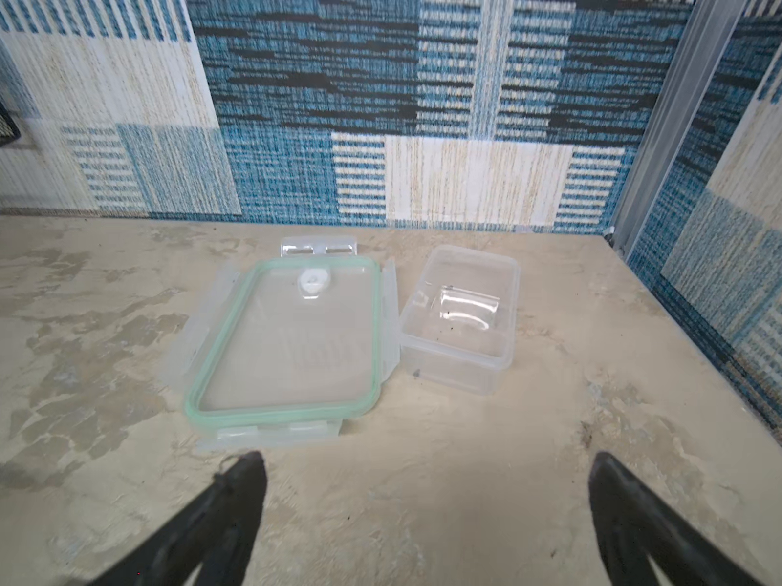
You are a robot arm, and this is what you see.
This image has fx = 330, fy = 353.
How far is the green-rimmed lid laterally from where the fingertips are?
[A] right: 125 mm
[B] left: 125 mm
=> B
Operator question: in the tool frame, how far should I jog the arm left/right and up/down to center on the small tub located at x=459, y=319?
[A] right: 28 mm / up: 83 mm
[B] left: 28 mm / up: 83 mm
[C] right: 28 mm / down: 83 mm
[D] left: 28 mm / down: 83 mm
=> C
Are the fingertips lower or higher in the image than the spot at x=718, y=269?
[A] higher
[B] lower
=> B
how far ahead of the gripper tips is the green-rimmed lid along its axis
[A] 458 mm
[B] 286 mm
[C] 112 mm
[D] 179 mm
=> D
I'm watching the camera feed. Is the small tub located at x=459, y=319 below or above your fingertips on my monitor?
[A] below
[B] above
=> B
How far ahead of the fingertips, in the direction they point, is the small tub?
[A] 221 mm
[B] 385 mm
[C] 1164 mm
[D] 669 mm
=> A
